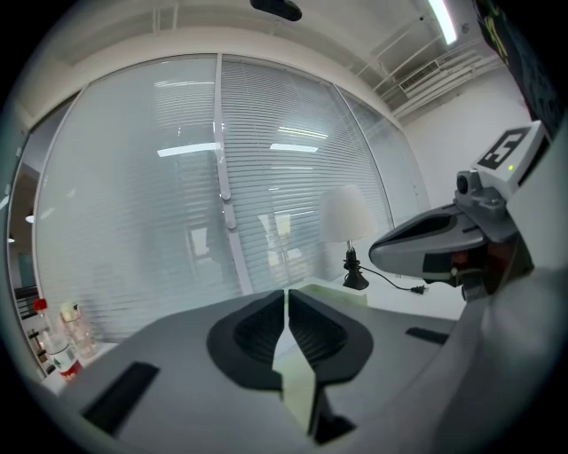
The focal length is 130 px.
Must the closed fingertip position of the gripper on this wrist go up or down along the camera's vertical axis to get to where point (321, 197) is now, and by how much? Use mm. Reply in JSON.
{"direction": "up", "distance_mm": 142}

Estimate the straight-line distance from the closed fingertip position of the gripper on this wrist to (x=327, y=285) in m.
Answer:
0.30

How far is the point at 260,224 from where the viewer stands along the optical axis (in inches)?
17.86

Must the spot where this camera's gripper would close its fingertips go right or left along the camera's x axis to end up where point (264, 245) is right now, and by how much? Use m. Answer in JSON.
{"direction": "left", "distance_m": 0.084}

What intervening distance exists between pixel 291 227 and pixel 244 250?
0.19 meters

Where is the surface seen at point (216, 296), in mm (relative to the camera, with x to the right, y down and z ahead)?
(-217, 221, 358)

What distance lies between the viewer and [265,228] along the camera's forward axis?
1.509 ft

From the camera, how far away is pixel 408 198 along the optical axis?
0.97 m

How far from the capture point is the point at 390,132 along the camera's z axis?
1121 mm

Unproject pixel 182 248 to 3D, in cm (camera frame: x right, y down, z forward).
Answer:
(-31.0, 7.0, 33.9)

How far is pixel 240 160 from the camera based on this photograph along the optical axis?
1.465 ft

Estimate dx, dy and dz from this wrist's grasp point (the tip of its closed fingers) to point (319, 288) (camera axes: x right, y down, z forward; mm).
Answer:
(93, 142, 273)

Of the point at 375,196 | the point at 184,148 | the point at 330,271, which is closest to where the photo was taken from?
the point at 184,148

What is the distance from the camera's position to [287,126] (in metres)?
0.55

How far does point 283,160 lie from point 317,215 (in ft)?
0.88

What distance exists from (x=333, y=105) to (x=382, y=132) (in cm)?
65.0

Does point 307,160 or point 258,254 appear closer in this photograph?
point 258,254

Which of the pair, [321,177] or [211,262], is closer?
[211,262]

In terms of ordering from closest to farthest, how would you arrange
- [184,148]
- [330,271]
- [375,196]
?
[184,148] < [330,271] < [375,196]

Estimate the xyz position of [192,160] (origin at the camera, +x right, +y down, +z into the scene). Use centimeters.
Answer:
(-32.1, -22.0, 37.6)

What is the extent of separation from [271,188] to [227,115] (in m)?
0.38

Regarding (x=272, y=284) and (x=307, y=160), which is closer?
(x=272, y=284)

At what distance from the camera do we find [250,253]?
0.43 metres

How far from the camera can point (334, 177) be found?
61.5 cm

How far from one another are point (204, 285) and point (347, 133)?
1.08m

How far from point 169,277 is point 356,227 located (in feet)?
1.80

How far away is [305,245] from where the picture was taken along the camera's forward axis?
516mm
